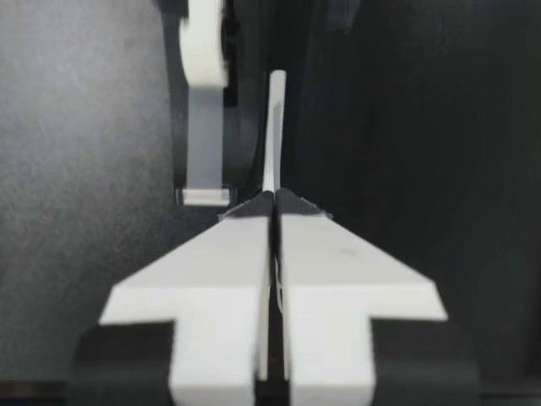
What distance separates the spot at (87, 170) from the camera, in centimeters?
35.5 cm
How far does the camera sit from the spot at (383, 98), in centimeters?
32.8 cm
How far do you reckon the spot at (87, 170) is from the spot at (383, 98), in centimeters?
19.5 cm
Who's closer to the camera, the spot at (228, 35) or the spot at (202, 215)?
the spot at (228, 35)
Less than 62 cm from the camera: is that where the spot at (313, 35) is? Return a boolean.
true
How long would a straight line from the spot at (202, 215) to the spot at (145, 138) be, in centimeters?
6.1 cm
